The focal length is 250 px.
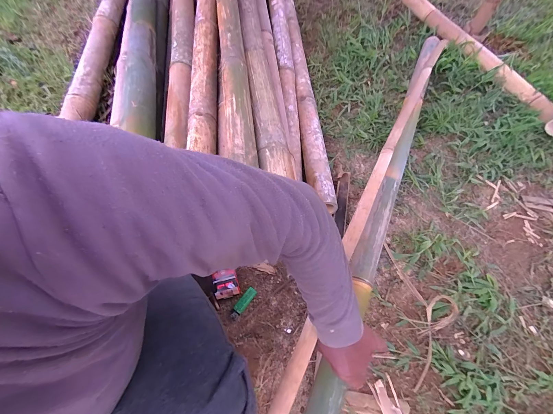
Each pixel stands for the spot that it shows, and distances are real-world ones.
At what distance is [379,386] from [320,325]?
32.6cm

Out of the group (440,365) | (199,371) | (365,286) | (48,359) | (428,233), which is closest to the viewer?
(48,359)

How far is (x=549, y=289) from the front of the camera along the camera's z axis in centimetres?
63.0

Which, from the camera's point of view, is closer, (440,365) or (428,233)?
(440,365)

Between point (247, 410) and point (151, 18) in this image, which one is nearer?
point (247, 410)

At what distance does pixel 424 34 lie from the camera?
109.6 cm

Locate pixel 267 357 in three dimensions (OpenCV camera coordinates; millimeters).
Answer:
(-21, 349, 581)

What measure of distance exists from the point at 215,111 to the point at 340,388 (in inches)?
25.84

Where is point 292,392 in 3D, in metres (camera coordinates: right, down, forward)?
(0.025, 0.284, 0.383)

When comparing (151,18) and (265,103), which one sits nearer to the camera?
(265,103)

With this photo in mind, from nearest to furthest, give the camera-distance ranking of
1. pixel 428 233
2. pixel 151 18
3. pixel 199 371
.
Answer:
pixel 199 371 → pixel 428 233 → pixel 151 18

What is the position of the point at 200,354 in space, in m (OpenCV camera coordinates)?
(-0.080, 0.154, 0.261)

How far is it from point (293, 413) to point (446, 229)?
23.54 inches

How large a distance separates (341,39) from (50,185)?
4.441ft

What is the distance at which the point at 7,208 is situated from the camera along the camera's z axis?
0.336 ft

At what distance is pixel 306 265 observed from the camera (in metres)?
0.285

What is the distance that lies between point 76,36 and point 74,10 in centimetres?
24.4

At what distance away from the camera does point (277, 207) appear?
226 mm

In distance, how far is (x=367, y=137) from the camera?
0.843m

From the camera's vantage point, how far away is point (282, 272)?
0.661 m

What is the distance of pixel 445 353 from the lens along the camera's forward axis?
56.2 cm

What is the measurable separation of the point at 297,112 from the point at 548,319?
85.4 centimetres

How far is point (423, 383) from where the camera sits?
55.0 cm
